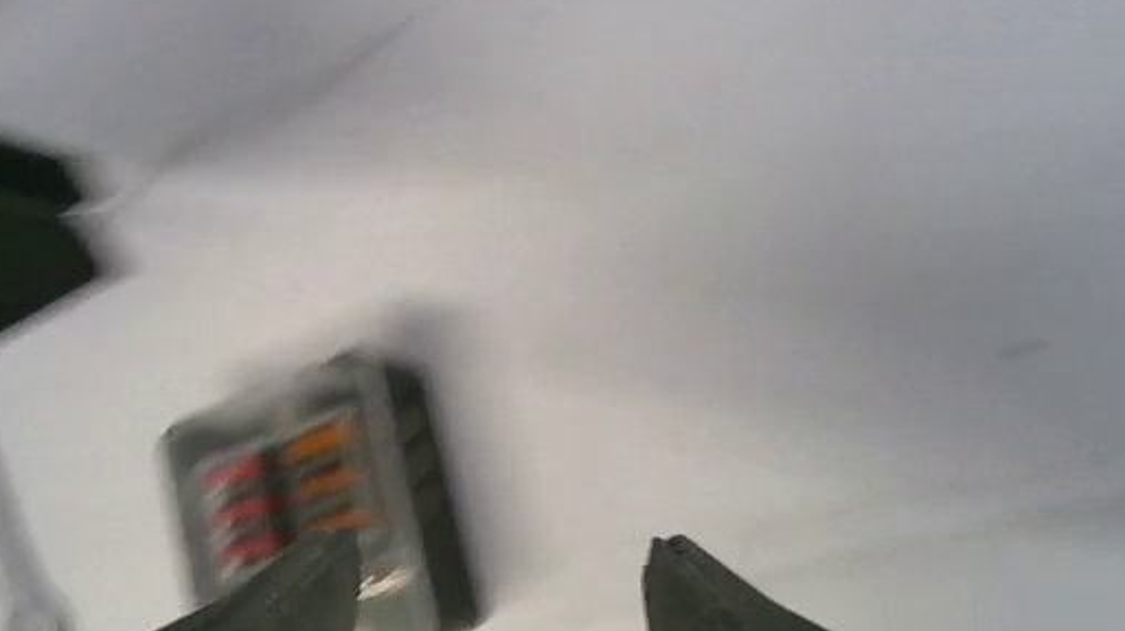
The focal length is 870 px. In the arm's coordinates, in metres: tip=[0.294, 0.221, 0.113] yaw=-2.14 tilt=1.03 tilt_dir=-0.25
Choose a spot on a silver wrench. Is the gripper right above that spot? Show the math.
Silver wrench: at (36, 612)
Spot straight below the gripper: (679, 530)
Error right in the picture ≈ -0.272 m
Error up in the picture ≈ -0.037 m
Picture right, in the arm's axes = (cos(yaw), sin(yaw)) = (cos(-2.14), sin(-2.14)) = (-0.539, -0.842)
Picture up, in the arm's axes = (-sin(yaw), cos(yaw)) = (0.842, -0.539)
Move = error right · picture right + error up · picture up = -0.272 · (-0.539, -0.842) + (-0.037) · (0.842, -0.539) = (0.115, 0.249) m
Target = tip + move = (0.294, 0.221) + (0.115, 0.249) = (0.409, 0.470) m
Length of the move = √(0.115² + 0.249²) = 0.274 m
Lined up (within 0.02 m)? 0.274 ≥ 0.02, so no
